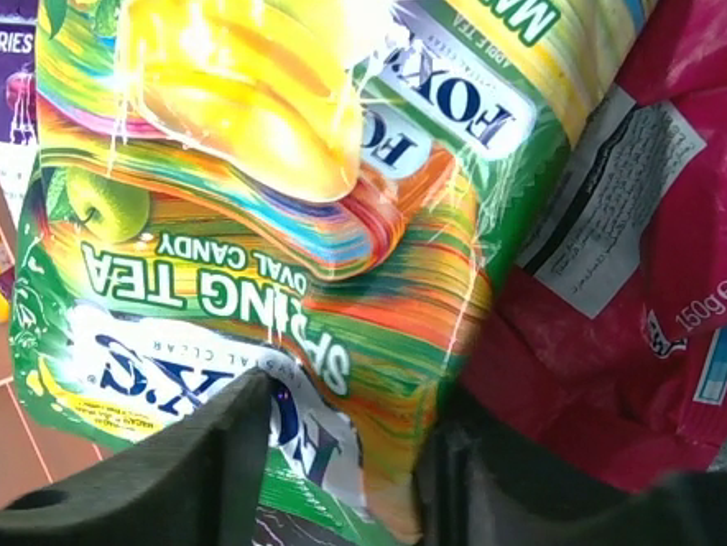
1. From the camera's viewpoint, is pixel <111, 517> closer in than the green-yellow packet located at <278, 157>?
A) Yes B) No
A) Yes
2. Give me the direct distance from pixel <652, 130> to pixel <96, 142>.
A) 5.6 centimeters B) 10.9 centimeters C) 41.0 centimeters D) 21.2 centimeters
B) 10.9 centimeters
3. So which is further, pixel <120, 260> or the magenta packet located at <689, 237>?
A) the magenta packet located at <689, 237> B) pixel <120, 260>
B) pixel <120, 260>
